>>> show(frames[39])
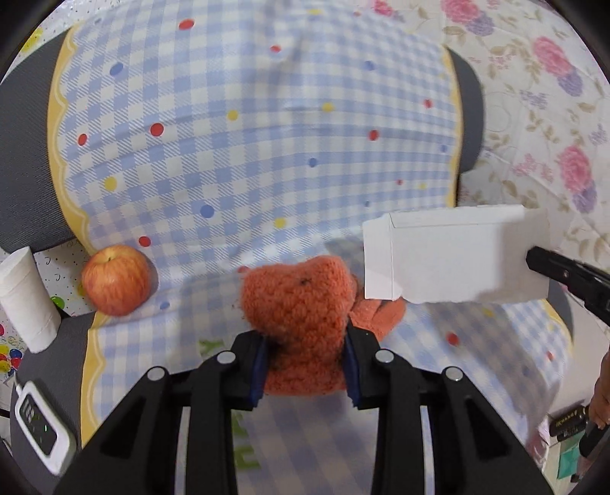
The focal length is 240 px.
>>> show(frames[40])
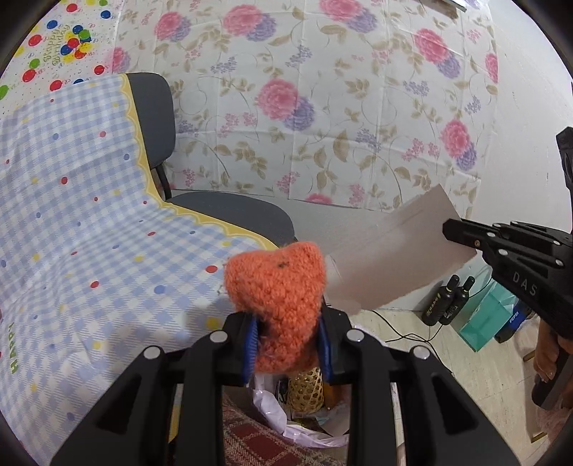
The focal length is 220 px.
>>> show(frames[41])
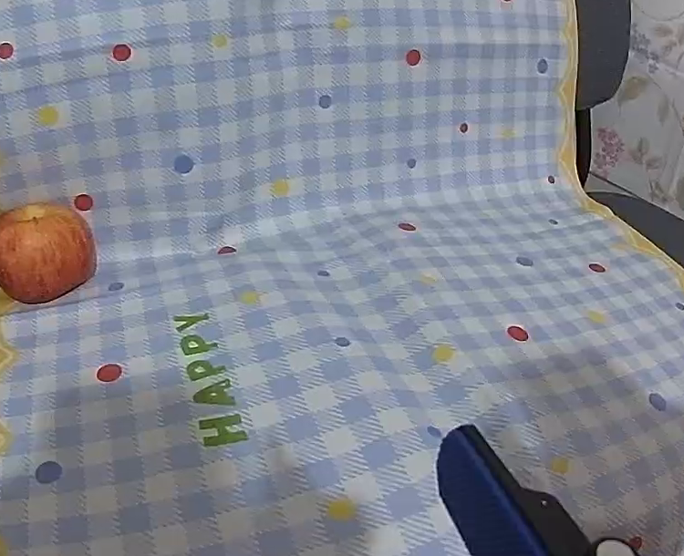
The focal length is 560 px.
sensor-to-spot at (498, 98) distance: 0.519 meters
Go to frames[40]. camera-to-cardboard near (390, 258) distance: 0.188 meters
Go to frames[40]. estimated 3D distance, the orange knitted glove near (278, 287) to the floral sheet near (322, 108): 0.525 meters
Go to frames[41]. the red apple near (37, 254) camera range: 0.338 meters
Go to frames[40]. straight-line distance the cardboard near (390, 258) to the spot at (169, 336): 0.229 meters
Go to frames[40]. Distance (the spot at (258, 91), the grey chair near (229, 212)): 0.335 meters
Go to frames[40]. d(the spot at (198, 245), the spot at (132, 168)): 0.289 meters
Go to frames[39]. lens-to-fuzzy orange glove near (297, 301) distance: 0.089 meters
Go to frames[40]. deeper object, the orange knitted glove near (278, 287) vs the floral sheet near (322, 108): the floral sheet
